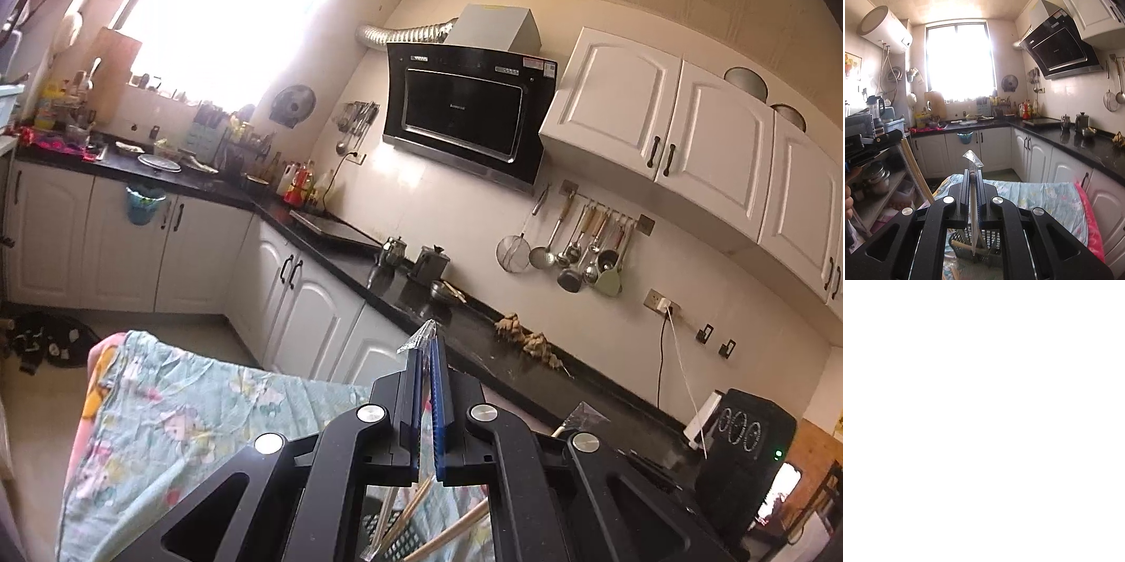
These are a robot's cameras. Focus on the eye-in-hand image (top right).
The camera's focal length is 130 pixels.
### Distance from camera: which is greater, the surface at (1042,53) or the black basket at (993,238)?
The surface at (1042,53).

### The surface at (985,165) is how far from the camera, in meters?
1.7 m.

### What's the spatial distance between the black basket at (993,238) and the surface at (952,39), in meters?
2.6 m.

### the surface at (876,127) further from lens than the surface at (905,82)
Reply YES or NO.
NO.

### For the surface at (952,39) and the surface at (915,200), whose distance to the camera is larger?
The surface at (952,39).

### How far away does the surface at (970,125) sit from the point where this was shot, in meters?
1.6 m.

